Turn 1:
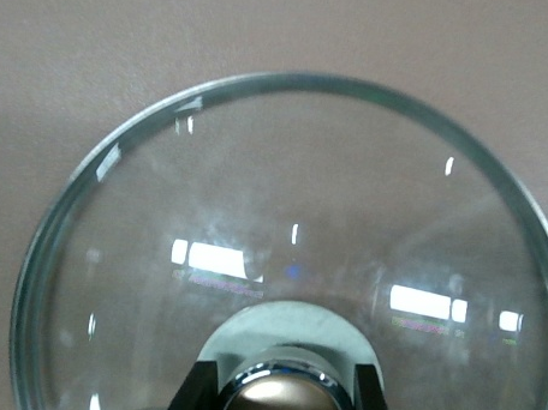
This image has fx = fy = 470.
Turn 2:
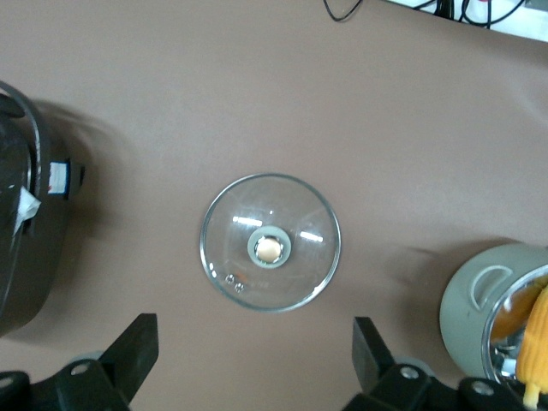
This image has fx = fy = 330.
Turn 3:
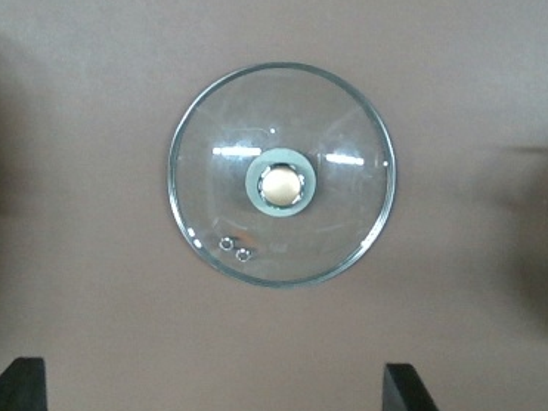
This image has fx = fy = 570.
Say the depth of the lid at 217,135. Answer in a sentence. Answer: From the lens, the lid at 217,135 is about 0.604 m away.
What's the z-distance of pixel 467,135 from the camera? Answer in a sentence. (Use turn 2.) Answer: Looking through the camera, pixel 467,135 is about 0.568 m away.
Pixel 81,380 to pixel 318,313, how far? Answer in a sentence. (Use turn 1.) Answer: From pixel 81,380 to pixel 318,313 it is 0.120 m.
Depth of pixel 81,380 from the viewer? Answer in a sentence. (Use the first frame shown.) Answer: Pixel 81,380 has a depth from the camera of 0.214 m.
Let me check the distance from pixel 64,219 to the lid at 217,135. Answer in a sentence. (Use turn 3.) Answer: Taking depth into account, pixel 64,219 and the lid at 217,135 are 0.192 m apart.
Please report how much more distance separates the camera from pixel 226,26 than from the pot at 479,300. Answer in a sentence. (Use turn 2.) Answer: The front-to-back separation from the pot at 479,300 back to pixel 226,26 is 0.084 m.
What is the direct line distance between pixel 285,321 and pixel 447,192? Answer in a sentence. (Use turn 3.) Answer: The segment joining pixel 285,321 and pixel 447,192 has a length of 0.223 m.
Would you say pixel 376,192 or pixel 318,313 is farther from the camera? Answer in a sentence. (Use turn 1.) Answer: Measured from the camera, the farther of pixel 376,192 and pixel 318,313 is pixel 376,192.
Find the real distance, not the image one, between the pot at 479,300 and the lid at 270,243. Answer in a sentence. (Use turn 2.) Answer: Taking depth into account, the pot at 479,300 and the lid at 270,243 are 0.315 m apart.
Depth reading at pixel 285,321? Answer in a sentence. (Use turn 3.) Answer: Along the camera's viewing axis, pixel 285,321 is 0.640 m out.
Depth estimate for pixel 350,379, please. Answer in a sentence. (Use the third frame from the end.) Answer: The camera sees pixel 350,379 at a depth of 0.157 m.
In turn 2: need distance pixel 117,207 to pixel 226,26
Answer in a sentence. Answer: distance from pixel 117,207 to pixel 226,26 is roughly 0.359 m
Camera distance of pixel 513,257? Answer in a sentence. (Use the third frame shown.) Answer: As far as I can tell, pixel 513,257 is 0.632 m from the camera.
